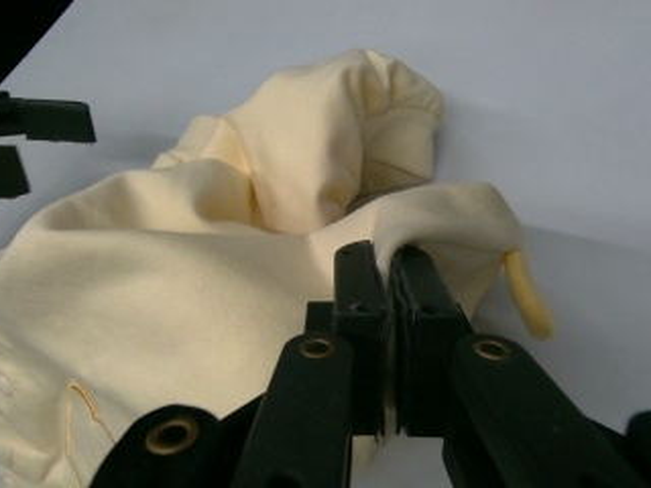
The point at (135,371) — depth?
134 mm
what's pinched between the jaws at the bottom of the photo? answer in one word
fabric
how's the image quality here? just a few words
a bit soft and grainy
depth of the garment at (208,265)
120 mm
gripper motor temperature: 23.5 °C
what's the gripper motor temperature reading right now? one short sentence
the gripper motor is at 23.5 °c.
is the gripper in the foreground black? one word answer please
yes
